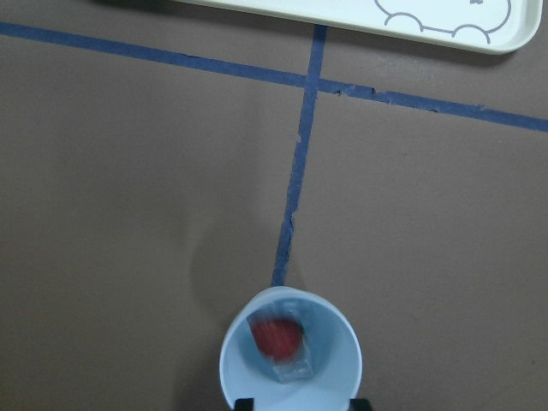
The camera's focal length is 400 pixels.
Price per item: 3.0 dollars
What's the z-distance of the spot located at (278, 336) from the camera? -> 11.0 inches
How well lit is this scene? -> Rather dim
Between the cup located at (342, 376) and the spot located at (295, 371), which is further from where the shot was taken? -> the spot located at (295, 371)
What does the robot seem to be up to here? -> Probably picking up or placing items
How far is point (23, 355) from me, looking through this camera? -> 11.3 inches
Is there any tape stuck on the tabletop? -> Yes, there is
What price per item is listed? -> The listed price is 3.0 dollars per item.
